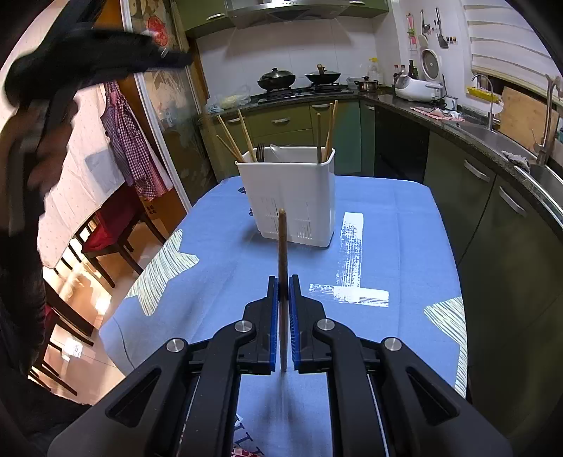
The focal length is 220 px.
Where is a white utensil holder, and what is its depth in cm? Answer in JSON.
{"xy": [290, 180], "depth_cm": 29.7}
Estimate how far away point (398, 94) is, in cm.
108.6
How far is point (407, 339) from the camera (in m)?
0.22
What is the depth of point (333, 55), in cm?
153.1
